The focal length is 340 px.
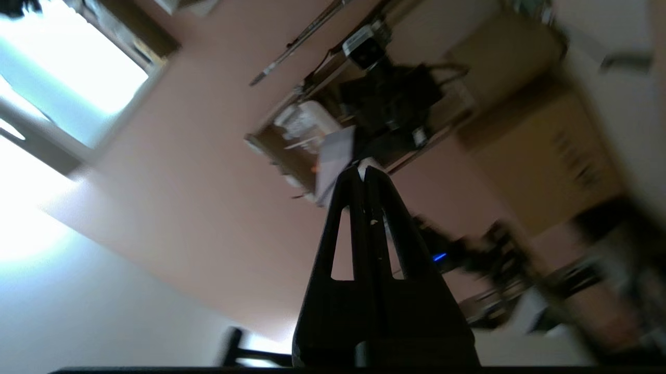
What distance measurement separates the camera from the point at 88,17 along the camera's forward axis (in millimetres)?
1203

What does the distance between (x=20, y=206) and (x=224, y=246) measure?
938 millimetres

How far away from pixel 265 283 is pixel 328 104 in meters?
1.162

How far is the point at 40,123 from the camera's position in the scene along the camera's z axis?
4.569 feet

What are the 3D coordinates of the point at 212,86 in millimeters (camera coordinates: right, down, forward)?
(-494, -410, 1342)

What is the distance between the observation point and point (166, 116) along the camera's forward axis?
1.402m

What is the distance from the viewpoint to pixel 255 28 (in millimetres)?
1242

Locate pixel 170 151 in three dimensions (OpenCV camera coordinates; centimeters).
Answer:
(-73.2, -16.2, 148.3)

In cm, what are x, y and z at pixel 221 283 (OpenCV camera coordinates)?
(-63.8, 54.0, 188.6)

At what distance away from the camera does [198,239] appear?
1730mm

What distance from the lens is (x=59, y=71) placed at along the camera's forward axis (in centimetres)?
129.7

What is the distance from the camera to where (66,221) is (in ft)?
5.296

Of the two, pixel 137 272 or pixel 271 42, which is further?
pixel 137 272

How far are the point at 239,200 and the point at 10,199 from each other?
3.401 ft

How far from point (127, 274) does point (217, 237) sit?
55.1 centimetres

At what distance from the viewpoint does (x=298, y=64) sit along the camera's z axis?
130.6 cm

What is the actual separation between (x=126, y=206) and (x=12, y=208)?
479 millimetres

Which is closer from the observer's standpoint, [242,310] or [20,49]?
[20,49]

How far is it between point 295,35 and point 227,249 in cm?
111.8

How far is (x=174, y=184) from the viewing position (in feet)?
5.137

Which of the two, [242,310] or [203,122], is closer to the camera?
[203,122]
